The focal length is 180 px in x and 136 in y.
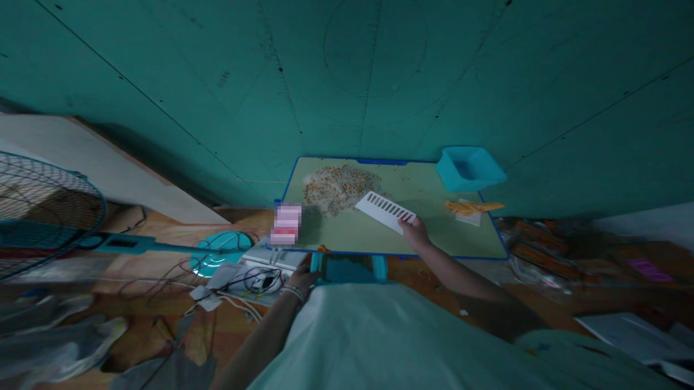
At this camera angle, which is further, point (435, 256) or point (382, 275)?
point (382, 275)

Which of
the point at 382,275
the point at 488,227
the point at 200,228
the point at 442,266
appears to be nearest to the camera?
the point at 442,266

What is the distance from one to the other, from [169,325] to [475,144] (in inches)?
65.26

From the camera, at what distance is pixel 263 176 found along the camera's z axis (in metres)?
0.866

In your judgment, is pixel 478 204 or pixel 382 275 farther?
pixel 478 204

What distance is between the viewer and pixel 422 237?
37.5 centimetres

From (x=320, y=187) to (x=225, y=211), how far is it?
106.0cm

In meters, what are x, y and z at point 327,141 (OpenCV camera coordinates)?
(-0.068, -0.246, 0.607)

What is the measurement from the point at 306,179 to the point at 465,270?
0.508m

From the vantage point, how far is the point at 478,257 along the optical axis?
0.438 meters

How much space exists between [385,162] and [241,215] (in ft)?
3.628

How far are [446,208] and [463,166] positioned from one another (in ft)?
0.816

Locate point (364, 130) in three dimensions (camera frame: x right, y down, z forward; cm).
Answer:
(5.5, -26.9, 54.9)

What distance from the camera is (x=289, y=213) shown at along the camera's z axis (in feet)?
1.618

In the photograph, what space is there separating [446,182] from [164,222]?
5.568ft

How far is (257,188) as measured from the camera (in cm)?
99.8

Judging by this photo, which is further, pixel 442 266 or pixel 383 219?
pixel 383 219

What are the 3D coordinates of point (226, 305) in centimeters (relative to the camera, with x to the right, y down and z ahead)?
(-58.1, 71.2, 85.9)

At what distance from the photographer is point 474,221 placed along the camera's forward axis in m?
0.498

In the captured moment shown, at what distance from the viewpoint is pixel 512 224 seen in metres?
1.137

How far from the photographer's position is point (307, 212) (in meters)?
0.512

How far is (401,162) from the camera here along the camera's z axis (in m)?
0.657

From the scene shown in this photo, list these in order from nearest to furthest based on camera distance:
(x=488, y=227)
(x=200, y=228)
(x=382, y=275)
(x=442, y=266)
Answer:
(x=442, y=266) < (x=382, y=275) < (x=488, y=227) < (x=200, y=228)
